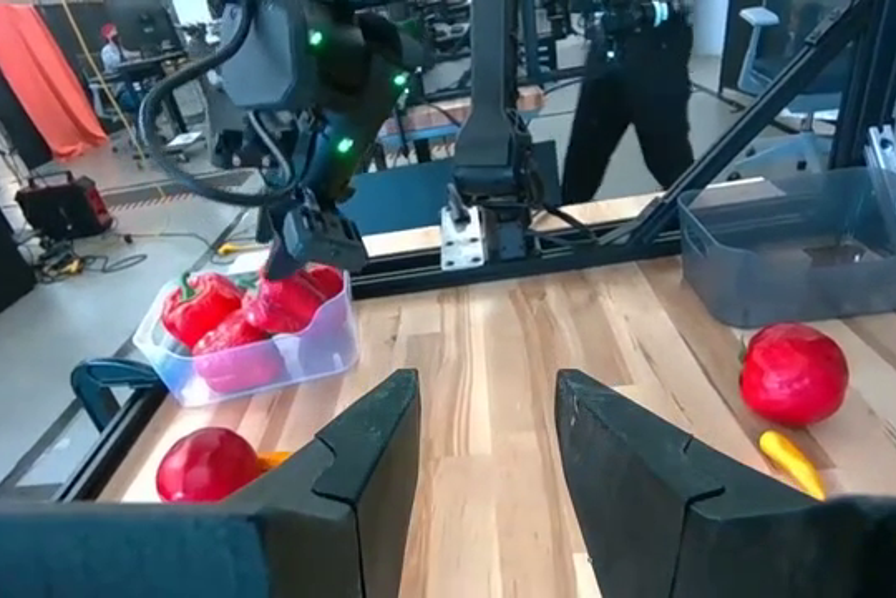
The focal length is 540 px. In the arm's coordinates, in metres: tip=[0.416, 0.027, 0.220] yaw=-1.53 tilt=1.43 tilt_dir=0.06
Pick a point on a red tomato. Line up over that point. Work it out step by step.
Red tomato: pixel (793, 376)
Where the gripper would land: below the image
Gap right in the image ≈ 0.188 m
Gap up in the image ≈ 0.197 m
Image right, in the arm's axes = (cos(yaw), sin(yaw)) = (cos(-1.53), sin(-1.53)) = (0.041, -0.999)
Image up, in the arm's axes = (-sin(yaw), cos(yaw)) = (0.999, 0.041)
Move = gap right × image right + gap up × image up = 0.188 × (0.041, -0.999) + 0.197 × (0.999, 0.041) = (0.205, -0.180) m
New position = tip + move = (0.416, 0.027) + (0.205, -0.180) = (0.621, -0.153) m
Distance to move = √(0.205² + (-0.180)²) = 0.273 m
Lined up to begin with (within 0.02 m)? 0.273 ≥ 0.02, so no
